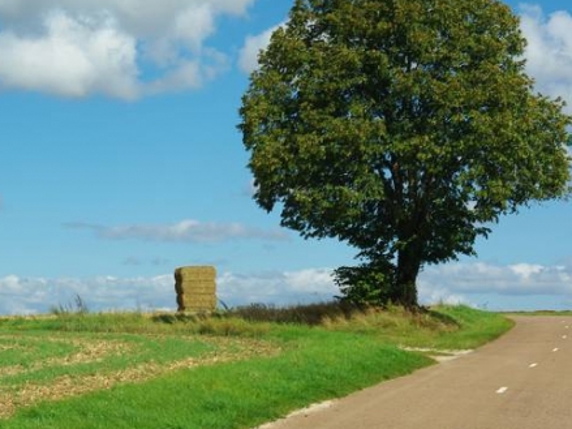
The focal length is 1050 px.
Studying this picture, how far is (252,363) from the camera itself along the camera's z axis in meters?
26.9

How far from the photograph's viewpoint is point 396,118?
48.7 m

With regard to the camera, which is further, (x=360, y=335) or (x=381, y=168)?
(x=381, y=168)

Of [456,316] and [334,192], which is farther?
[456,316]

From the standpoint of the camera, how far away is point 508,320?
66935 mm

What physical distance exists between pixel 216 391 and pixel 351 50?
28969mm

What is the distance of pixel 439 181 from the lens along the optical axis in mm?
49472

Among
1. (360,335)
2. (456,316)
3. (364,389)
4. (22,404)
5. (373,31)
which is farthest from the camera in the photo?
(456,316)

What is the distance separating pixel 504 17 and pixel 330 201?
1324 centimetres

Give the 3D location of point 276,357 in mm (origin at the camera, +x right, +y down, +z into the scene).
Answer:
(-248, 3895, 28645)

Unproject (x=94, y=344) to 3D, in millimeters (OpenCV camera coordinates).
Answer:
(-7059, 4800, 38717)

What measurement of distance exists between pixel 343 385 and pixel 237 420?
6.80 m

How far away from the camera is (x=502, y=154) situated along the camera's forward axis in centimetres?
4667

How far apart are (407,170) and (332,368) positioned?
23.1 meters

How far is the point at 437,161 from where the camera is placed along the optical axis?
46.8 metres

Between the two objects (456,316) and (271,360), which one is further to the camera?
(456,316)

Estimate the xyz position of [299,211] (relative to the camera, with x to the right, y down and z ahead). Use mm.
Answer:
(616, -126, 49679)

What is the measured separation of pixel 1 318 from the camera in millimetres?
62818

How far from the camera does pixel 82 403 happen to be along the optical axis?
19017 millimetres

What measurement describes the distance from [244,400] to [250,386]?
1.99 m

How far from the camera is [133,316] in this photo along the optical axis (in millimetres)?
57187

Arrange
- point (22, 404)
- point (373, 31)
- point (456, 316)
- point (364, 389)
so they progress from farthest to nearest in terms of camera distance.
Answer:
point (456, 316)
point (373, 31)
point (364, 389)
point (22, 404)

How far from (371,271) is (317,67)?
10358mm
